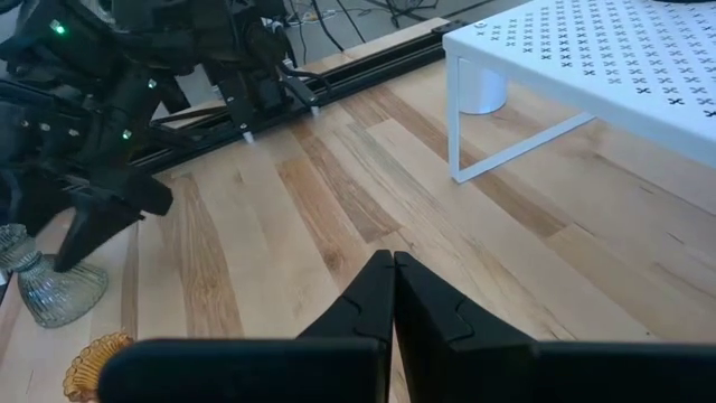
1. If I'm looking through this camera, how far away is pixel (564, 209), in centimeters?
Approximately 33.2 cm.
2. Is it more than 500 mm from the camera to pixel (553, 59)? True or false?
False
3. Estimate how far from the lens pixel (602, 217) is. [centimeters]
About 31.8 cm.
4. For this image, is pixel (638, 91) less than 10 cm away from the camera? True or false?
False
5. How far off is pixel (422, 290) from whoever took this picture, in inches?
Estimated at 3.1 in.
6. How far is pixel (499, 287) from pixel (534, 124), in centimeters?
23.6 cm
